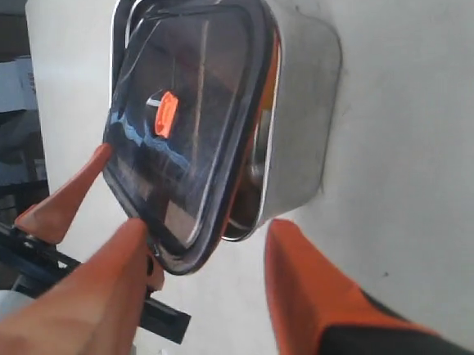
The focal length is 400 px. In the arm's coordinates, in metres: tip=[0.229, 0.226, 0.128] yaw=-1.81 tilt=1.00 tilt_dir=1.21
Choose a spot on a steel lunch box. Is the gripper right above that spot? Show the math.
Steel lunch box: pixel (303, 110)
Going straight down, the gripper lands at: (454, 172)
Offset right in the picture: about -0.073 m
Offset up in the picture: about 0.020 m
Picture right, in the arm's axes = (cos(yaw), sin(yaw)) = (cos(-1.81), sin(-1.81)) = (-0.237, -0.972)
Picture up, in the arm's axes = (-sin(yaw), cos(yaw)) = (0.972, -0.237)
Move = offset right * picture right + offset up * picture up = -0.073 * (-0.237, -0.972) + 0.020 * (0.972, -0.237) = (0.037, 0.066) m
Goal = tip + move = (0.229, 0.226) + (0.037, 0.066) = (0.266, 0.292) m
Distance to move = sqrt(0.037^2 + 0.066^2) = 0.076 m
Lined up (within 0.02 m)? 0.076 >= 0.02, so no
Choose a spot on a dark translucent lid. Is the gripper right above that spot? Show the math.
Dark translucent lid: pixel (187, 118)
Going straight down, the gripper lands at: (454, 172)
Offset right in the picture: about -0.109 m
Offset up in the picture: about 0.015 m
Picture right, in the arm's axes = (cos(yaw), sin(yaw)) = (cos(-1.81), sin(-1.81)) = (-0.237, -0.972)
Picture up, in the arm's axes = (-sin(yaw), cos(yaw)) = (0.972, -0.237)
Move = offset right * picture right + offset up * picture up = -0.109 * (-0.237, -0.972) + 0.015 * (0.972, -0.237) = (0.040, 0.102) m
Goal = tip + move = (0.229, 0.226) + (0.040, 0.102) = (0.269, 0.328) m
Distance to move = sqrt(0.040^2 + 0.102^2) = 0.110 m
Lined up (within 0.02 m)? 0.110 >= 0.02, so no
